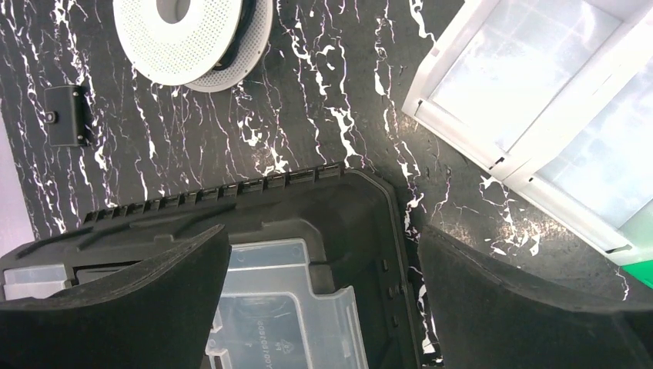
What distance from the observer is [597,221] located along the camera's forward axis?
0.284 metres

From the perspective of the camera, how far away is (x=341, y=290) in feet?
0.669

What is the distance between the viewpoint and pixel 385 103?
0.379 m

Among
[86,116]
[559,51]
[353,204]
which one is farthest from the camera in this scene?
[86,116]

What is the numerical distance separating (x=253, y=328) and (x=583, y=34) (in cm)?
37.7

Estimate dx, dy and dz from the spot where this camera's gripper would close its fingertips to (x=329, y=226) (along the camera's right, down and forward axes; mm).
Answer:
(4, 5, 63)

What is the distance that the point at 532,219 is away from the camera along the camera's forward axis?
338 millimetres

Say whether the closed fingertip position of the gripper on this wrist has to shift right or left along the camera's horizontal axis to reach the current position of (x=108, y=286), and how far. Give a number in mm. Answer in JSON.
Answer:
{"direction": "left", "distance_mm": 51}

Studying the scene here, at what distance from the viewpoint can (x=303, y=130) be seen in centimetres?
42.1

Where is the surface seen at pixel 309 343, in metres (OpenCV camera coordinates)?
(-0.011, 0.098, 0.210)

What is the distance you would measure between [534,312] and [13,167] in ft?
3.012

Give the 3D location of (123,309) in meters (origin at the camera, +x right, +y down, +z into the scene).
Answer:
(-0.044, 0.026, 0.071)

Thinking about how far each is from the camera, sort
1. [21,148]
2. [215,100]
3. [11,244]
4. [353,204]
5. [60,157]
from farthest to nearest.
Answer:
[11,244] > [21,148] > [60,157] > [215,100] > [353,204]

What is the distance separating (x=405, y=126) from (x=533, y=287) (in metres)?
0.311

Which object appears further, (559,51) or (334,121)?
(334,121)

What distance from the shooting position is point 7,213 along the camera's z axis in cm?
70.3

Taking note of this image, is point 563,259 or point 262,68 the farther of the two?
point 262,68

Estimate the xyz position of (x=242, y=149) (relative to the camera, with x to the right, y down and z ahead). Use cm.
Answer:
(-11.6, -5.3, 46.0)

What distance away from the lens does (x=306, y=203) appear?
0.768ft

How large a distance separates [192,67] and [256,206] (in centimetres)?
21.7

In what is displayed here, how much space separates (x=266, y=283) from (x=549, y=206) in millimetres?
258

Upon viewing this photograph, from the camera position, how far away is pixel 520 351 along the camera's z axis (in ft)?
0.231

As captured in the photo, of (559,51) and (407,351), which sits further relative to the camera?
(559,51)

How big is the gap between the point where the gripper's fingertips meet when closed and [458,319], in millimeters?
67

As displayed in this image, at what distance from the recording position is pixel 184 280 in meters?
0.101

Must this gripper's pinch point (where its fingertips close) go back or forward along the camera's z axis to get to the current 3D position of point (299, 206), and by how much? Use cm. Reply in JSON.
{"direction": "forward", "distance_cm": 7.9}

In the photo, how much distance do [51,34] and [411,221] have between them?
685 mm
